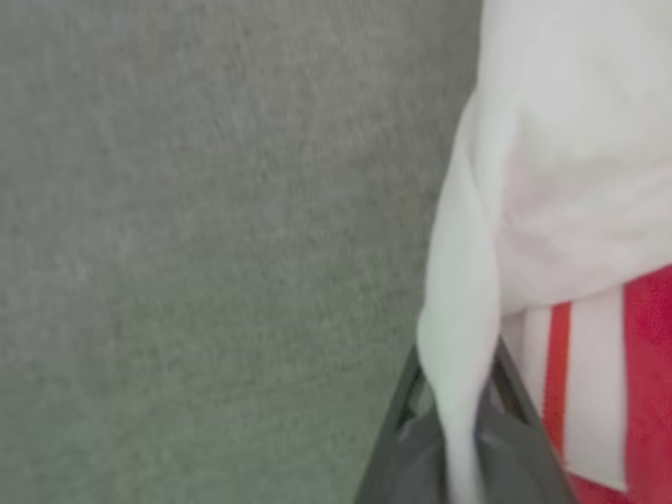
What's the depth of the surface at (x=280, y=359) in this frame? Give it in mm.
about 131 mm
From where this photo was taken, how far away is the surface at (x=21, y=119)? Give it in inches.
about 6.2 in
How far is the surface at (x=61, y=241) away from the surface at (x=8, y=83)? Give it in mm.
about 47 mm
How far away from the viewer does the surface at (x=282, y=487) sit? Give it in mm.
about 124 mm
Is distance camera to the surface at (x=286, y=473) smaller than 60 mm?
no
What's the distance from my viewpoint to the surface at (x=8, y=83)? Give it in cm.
about 16.1 cm
